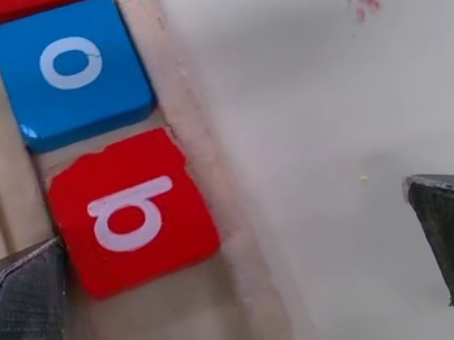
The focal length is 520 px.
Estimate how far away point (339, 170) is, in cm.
12.2
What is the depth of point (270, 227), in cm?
11.9
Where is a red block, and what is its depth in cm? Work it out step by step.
Position in the image: (135, 222)
Opposite edges: (64, 239), (196, 186)
Size in pixels = sqrt((196 - 64)^2 + (239 - 186)^2) = 142 px
Real size: about 3.0 cm
Distance = focal length * real size / size in pixels = 520 * 3.0 / 142 = 11.0 cm
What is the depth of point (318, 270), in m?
0.116
